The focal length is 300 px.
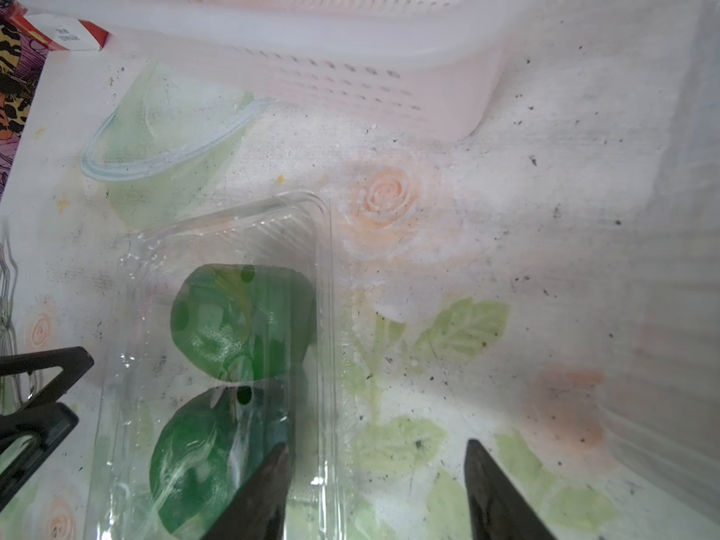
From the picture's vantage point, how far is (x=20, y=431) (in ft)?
0.509

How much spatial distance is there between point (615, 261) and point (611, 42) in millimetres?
113

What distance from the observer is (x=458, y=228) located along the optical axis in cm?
17.4

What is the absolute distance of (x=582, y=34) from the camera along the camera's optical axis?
0.551ft

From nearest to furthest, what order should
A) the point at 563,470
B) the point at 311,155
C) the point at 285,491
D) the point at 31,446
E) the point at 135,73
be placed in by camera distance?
the point at 285,491
the point at 563,470
the point at 31,446
the point at 311,155
the point at 135,73

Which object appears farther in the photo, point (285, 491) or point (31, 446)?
point (31, 446)

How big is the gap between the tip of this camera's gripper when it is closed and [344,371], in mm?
93

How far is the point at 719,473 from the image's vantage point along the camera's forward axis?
0.113 metres

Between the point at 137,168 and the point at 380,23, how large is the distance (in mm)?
310

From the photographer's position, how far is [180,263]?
26.0cm

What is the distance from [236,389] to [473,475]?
0.419ft

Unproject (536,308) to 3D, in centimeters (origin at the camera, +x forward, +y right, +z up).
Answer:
(15.1, 9.1, -1.9)

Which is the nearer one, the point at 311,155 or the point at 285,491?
the point at 285,491

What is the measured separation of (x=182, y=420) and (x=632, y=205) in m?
0.252

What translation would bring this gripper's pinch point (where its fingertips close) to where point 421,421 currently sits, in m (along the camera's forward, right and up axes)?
(0.069, 0.029, -0.024)

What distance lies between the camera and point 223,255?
242 mm

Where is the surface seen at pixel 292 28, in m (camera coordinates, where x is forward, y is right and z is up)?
(0.114, -0.024, 0.082)

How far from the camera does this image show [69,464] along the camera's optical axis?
26.8 centimetres

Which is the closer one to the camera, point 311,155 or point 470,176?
point 470,176

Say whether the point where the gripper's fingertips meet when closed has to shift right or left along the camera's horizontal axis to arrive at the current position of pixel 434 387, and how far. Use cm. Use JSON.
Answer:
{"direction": "right", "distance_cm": 3.6}

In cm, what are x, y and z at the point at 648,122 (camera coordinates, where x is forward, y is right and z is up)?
(14.8, 14.6, 6.9)

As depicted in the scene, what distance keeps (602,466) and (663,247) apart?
0.099 metres

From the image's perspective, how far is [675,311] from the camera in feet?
0.423

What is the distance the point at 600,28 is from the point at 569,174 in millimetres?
81

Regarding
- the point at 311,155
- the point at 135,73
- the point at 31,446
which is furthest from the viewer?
the point at 135,73

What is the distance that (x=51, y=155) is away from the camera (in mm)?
385

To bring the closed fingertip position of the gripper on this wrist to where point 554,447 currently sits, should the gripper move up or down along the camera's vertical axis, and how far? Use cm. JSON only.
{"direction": "down", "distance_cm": 2.5}
